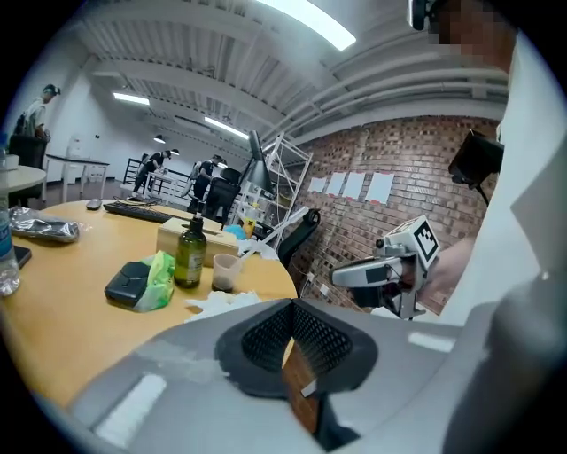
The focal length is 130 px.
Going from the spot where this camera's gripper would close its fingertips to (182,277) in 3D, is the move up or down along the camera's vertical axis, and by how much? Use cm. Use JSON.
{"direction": "down", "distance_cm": 4.2}

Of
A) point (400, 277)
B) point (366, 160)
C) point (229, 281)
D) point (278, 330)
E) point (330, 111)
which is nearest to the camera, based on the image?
point (278, 330)

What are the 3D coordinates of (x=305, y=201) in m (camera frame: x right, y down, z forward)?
(0.277, -0.431, 1.967)

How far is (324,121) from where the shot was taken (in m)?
2.02

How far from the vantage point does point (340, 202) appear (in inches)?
56.41

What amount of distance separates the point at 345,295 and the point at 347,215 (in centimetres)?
78.7

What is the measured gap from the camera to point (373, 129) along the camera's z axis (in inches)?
47.63

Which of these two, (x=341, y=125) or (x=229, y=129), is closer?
(x=341, y=125)

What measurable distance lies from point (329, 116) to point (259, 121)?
166.4 centimetres

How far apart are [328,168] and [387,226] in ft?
3.79

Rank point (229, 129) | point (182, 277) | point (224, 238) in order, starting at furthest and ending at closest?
1. point (229, 129)
2. point (224, 238)
3. point (182, 277)

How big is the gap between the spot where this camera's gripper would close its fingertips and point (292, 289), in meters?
0.33

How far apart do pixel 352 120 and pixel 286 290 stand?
232.6cm

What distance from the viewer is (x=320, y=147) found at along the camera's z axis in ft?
6.58

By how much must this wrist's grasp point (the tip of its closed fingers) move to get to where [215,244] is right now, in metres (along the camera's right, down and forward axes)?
(-0.202, -0.016, 0.230)

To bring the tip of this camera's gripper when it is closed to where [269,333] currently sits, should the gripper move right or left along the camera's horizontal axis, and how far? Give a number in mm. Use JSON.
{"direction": "left", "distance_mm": 19}

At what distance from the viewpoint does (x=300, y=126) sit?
223.6 cm

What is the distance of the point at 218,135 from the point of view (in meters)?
3.71

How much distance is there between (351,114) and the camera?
60.83 inches

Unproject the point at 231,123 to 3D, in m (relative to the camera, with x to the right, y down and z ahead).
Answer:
(-1.540, -2.997, 3.013)

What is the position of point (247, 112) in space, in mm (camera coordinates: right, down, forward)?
(-855, -2596, 2310)

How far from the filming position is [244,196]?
2.37m

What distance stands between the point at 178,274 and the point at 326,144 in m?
2.36

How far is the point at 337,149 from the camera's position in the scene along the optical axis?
166.7 cm

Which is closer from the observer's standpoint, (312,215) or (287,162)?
(312,215)

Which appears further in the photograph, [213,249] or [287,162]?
[287,162]

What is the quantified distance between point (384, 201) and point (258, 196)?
1.54 metres
